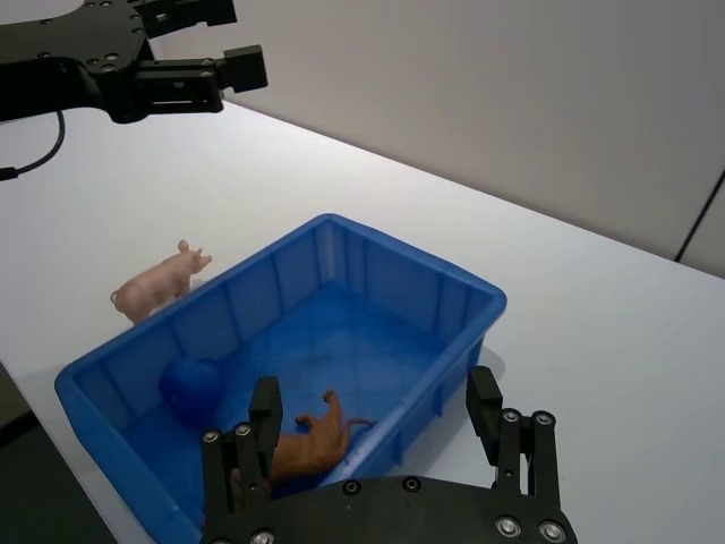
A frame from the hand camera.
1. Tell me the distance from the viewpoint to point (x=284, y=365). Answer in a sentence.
It's roughly 35.0 centimetres from the lens.
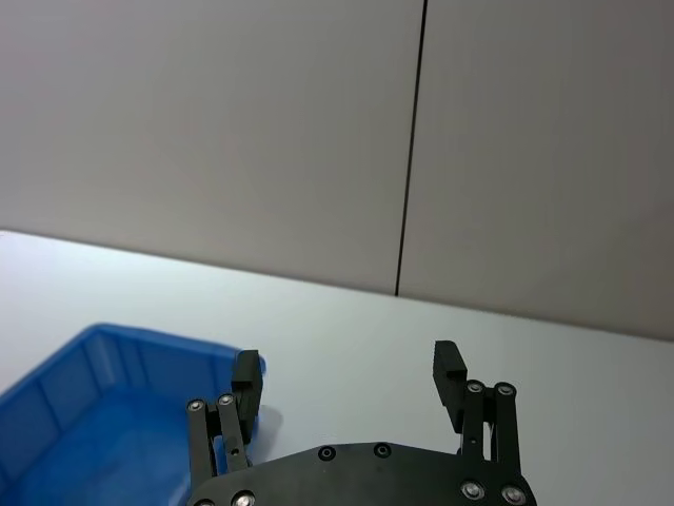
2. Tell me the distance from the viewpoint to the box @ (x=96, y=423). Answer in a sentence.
It's roughly 36.5 centimetres from the lens.
